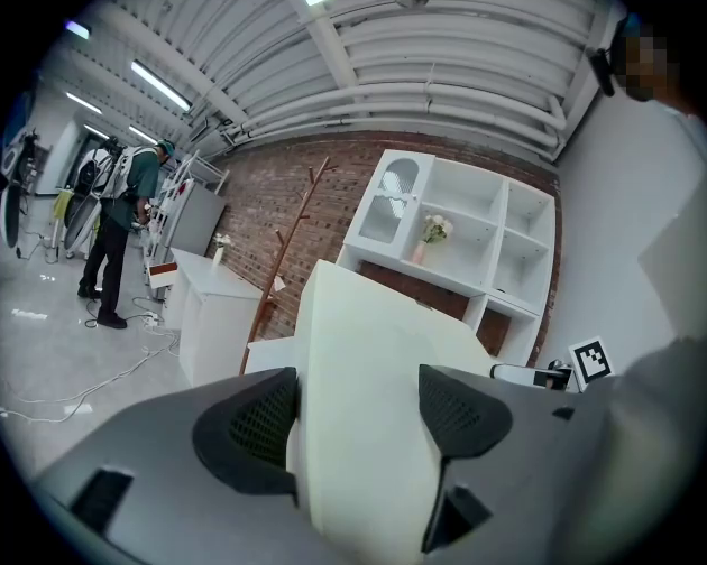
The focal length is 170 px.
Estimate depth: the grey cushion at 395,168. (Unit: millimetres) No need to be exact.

I don't see any grey cushion in this image.

Say which is nearer to the lens: the board at 370,409 or the spot at 406,253.

the board at 370,409

In terms of distance from the camera, by what margin does the spot at 269,317 exceed the spot at 465,250 (millimetres)? No need to be exact.

approximately 488 millimeters

Tell me how far into the scene the spot at 447,294 sits, measured from the camera. (Unit: millimetres) No need to be exact.

approximately 935 millimeters

